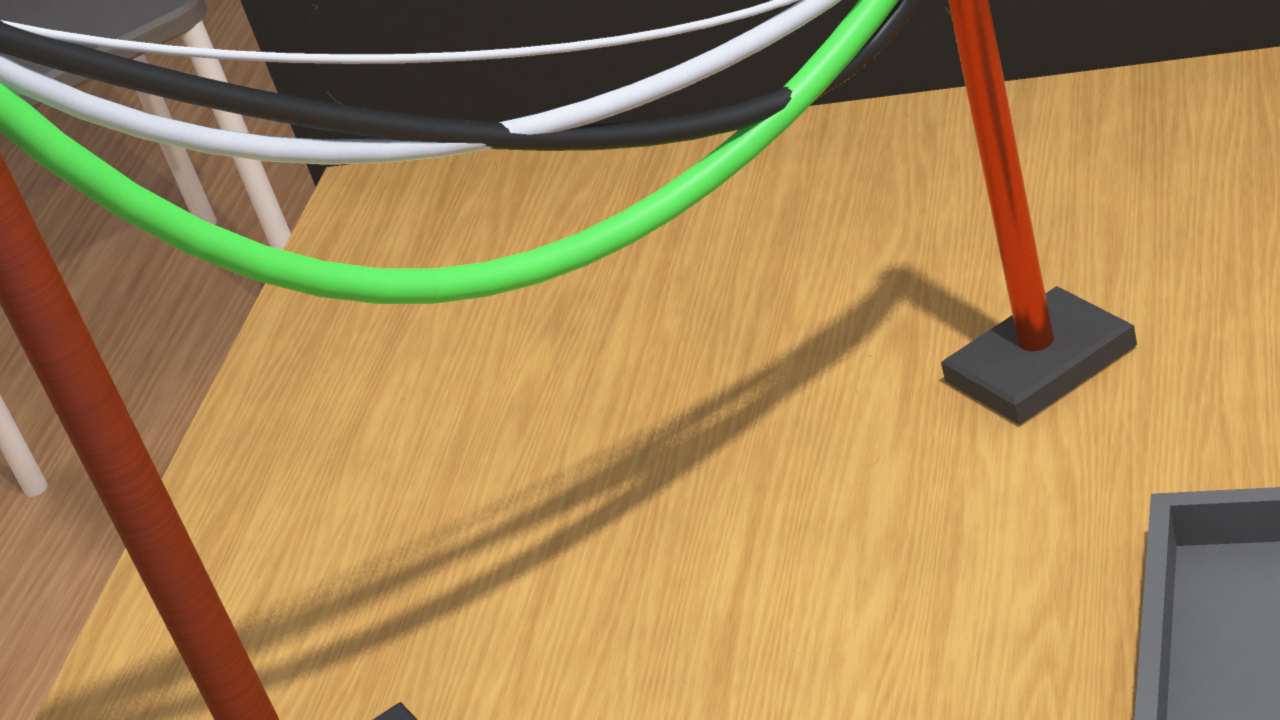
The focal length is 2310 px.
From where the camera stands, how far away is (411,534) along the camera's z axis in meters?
1.066

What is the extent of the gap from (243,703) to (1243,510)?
0.393 meters

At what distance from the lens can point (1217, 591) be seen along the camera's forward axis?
89.9 centimetres

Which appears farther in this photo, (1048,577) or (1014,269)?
(1014,269)

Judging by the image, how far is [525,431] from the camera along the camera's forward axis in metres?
1.107

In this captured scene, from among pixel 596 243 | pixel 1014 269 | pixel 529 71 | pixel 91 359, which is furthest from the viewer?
pixel 529 71

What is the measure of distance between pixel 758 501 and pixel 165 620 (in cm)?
29.3

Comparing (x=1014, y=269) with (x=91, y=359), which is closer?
(x=91, y=359)

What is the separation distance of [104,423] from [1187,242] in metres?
0.545

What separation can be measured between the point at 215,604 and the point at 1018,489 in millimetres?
349

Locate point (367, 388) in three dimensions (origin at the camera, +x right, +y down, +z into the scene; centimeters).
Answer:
(-13.9, 1.4, 117.2)

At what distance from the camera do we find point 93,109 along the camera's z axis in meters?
0.742

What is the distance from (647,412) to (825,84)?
0.794 ft

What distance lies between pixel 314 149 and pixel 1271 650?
401mm

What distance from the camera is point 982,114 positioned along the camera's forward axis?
37.79 inches

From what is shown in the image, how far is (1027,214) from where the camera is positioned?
99.2 cm

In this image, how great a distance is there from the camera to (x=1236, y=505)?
2.969 ft

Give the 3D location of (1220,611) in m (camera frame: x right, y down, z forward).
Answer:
(0.224, 0.097, 0.890)

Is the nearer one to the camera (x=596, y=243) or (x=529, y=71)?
(x=596, y=243)

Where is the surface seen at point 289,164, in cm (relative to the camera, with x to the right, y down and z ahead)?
(-48.0, -26.8, 315.9)

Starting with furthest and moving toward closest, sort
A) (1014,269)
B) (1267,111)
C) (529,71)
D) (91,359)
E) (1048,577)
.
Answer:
(529,71) → (1267,111) → (1014,269) → (1048,577) → (91,359)

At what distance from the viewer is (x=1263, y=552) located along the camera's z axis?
90.9 cm

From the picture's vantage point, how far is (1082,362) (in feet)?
3.346
